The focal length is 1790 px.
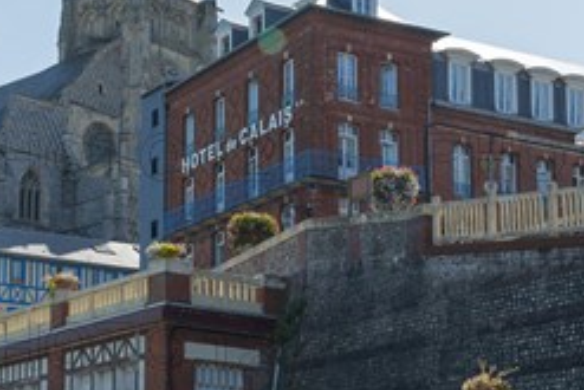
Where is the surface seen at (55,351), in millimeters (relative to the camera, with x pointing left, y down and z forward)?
(4976, 3287, 37375)

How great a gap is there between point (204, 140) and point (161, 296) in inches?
1147

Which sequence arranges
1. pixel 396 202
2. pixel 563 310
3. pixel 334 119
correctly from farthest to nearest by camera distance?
pixel 334 119 → pixel 396 202 → pixel 563 310

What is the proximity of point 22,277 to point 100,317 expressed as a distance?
135 feet

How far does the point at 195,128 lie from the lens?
64.0 meters

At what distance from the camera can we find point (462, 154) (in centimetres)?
6081

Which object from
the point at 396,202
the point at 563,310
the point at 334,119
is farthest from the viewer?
the point at 334,119

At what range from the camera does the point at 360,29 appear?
191ft

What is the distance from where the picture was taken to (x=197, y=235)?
62026 mm

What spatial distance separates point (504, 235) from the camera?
31862 mm

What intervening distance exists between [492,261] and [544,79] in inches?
1336

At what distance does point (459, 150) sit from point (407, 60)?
11.9ft

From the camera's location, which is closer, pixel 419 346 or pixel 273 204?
pixel 419 346

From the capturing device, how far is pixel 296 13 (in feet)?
189

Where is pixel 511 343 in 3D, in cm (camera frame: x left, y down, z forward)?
(-374, 254, 3069)

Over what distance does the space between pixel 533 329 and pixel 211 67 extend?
33.7 meters

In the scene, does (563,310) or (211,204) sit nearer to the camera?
(563,310)

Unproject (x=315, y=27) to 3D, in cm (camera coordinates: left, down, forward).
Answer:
(-74, -535, 5718)

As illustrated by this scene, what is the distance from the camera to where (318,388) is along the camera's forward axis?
1361 inches

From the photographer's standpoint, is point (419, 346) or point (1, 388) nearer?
point (419, 346)

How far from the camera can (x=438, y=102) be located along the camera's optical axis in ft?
199

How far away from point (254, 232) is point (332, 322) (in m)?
5.96

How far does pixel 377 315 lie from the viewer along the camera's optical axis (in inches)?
1334
